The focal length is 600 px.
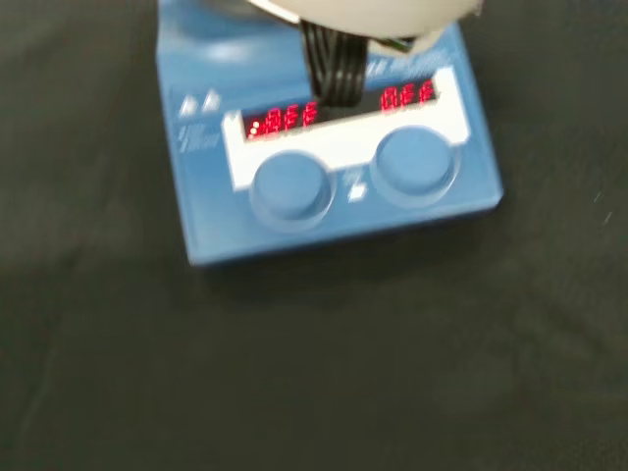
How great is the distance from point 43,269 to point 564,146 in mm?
296

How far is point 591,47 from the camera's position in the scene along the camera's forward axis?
1.210 feet

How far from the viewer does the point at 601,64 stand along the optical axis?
1.185 feet

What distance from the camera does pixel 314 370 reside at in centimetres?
28.9

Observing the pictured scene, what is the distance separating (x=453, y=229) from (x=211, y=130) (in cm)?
13.7

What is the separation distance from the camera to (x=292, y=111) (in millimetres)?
311

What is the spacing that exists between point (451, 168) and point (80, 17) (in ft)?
0.997

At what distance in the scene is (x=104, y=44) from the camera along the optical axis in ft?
1.377

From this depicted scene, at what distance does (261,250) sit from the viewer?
0.298 metres

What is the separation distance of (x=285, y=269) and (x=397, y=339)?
0.069 m

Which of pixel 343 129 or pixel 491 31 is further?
pixel 491 31

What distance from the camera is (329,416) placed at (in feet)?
0.912

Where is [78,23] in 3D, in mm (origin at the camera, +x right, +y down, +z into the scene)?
(-171, -154, 435)

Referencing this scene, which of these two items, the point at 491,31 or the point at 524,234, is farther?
the point at 491,31

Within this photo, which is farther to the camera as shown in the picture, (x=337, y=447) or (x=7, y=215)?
(x=7, y=215)

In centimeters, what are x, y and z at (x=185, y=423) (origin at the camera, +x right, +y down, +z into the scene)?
(-6.1, 8.8, 28.3)

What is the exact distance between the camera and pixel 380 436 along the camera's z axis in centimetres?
27.2

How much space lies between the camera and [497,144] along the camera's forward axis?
34.0 cm

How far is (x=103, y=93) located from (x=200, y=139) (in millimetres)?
122

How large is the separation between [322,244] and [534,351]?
0.380 feet

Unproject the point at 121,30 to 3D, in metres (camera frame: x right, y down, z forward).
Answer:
(-0.137, -0.145, 0.425)
